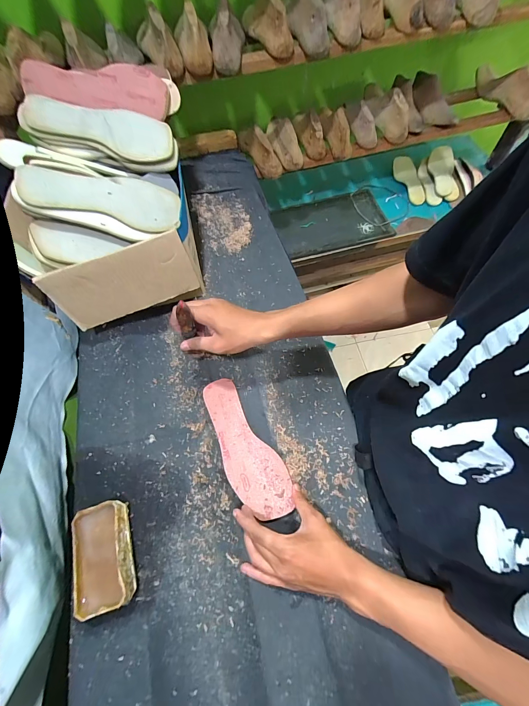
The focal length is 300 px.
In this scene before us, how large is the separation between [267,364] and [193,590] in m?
0.363

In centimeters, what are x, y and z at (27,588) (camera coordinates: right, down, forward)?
(-39.4, 38.9, 49.4)

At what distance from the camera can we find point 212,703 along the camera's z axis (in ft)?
1.248

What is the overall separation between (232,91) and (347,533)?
115.1 cm

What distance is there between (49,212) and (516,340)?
23.00 inches

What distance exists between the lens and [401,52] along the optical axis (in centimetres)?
90.1

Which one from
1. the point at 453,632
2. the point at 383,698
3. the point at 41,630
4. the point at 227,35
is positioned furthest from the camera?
the point at 227,35

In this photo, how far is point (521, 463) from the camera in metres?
0.194

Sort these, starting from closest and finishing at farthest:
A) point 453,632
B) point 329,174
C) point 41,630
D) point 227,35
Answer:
point 453,632, point 41,630, point 227,35, point 329,174

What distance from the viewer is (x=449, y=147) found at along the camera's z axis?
3.714ft

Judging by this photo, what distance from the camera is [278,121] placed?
872mm

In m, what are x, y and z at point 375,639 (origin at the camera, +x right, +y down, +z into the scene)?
(0.142, 0.367, 0.381)

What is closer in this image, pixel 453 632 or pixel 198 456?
pixel 453 632

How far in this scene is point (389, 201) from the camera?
3.694 ft

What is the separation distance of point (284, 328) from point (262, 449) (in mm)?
200

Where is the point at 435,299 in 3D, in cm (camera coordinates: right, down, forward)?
(21.2, -6.6, 36.9)

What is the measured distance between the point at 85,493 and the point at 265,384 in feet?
1.103

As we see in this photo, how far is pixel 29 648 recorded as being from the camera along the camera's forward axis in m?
0.461

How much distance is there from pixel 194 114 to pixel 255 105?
7.91 inches

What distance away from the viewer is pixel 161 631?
400 mm

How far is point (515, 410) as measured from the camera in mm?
194

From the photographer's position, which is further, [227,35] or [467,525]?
[227,35]

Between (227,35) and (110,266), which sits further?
(227,35)
